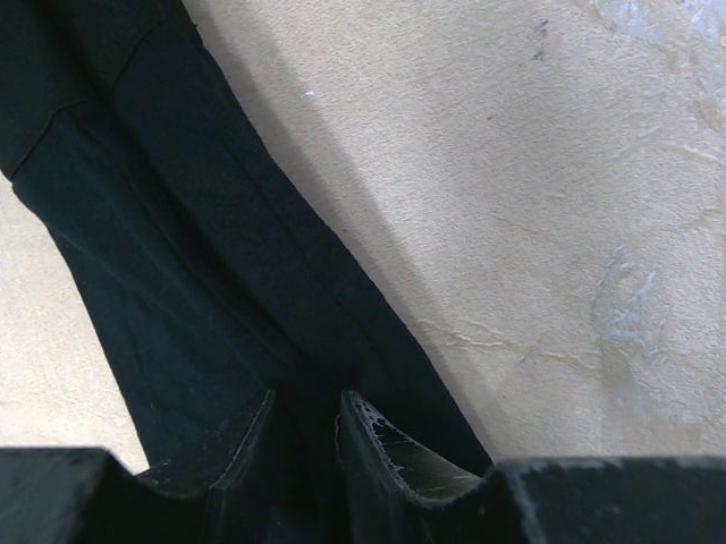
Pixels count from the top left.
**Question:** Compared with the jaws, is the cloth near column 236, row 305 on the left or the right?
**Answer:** left

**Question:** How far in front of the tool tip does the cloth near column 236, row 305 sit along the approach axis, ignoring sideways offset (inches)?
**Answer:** 0.7

